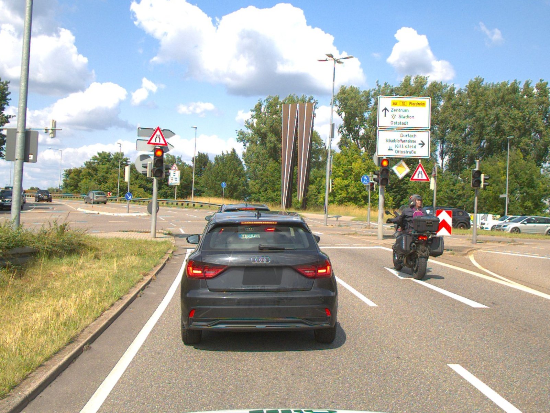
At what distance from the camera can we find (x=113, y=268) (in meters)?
11.0

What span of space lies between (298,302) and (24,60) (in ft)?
26.0

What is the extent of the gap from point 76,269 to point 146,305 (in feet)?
9.35

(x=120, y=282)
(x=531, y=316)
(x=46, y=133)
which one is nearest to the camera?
(x=531, y=316)

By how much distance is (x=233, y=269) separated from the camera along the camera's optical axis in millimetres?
5749

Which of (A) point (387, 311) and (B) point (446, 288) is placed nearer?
(A) point (387, 311)

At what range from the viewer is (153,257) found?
1391 cm

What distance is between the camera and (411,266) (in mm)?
12008

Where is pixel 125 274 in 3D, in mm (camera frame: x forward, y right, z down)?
(10368, -2799, 1211)

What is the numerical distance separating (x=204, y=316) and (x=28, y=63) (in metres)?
7.45

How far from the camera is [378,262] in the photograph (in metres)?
14.3

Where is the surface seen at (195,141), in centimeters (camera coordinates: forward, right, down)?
(6001, -866, -665)

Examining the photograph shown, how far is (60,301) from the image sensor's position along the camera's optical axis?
7.51 meters

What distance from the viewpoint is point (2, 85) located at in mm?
53755

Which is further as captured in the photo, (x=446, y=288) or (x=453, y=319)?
(x=446, y=288)

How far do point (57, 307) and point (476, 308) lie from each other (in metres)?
5.94

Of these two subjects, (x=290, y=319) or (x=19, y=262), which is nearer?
(x=290, y=319)

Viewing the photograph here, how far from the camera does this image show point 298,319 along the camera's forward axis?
5.60 meters

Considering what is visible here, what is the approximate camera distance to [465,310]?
8.29m

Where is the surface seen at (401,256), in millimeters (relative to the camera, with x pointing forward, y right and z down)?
(12069, 2738, 1040)

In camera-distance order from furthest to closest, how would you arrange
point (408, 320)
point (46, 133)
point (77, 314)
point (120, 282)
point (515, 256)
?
point (46, 133), point (515, 256), point (120, 282), point (408, 320), point (77, 314)

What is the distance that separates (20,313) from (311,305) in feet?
11.7

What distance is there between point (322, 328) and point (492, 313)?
11.4 feet
